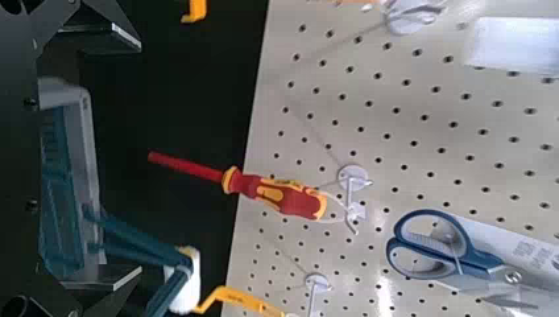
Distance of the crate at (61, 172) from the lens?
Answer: I'd estimate 0.271 m.
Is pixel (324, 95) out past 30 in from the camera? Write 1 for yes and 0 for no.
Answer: 0
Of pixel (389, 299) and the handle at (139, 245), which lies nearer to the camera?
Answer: That's the handle at (139, 245).
